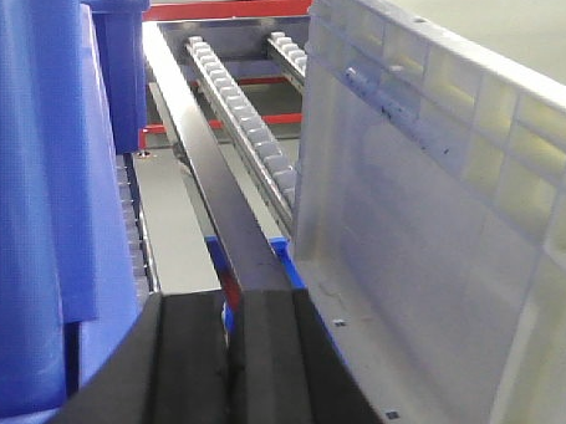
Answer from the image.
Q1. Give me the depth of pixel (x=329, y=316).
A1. 0.430 m

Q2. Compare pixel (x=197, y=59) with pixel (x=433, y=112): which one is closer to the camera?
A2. Pixel (x=433, y=112)

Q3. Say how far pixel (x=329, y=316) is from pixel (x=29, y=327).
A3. 0.281 m

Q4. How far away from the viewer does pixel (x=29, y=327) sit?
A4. 0.172 m

